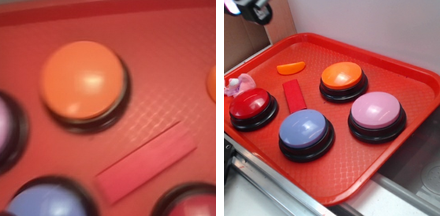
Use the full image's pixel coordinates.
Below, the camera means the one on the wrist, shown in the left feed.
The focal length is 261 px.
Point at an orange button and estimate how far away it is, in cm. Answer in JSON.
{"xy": [83, 81], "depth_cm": 22.3}
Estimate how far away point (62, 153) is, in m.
0.247
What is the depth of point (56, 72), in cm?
22.6
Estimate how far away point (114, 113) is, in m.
0.234
